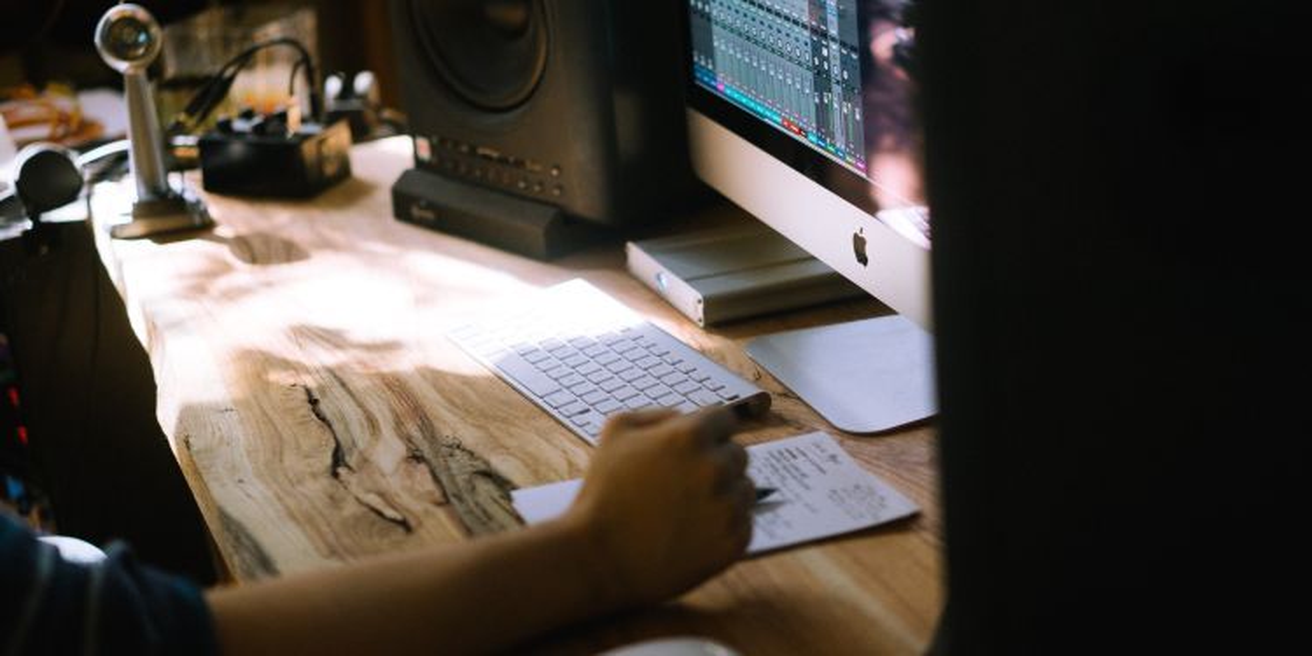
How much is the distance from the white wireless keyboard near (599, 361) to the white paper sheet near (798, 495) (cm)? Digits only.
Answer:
26
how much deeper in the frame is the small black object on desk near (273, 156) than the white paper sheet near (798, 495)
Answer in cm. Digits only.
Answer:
68
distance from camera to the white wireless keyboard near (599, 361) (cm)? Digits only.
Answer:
165
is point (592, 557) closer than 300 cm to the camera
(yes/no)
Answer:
yes
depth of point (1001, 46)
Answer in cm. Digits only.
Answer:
101
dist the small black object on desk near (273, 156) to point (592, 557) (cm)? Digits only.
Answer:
88
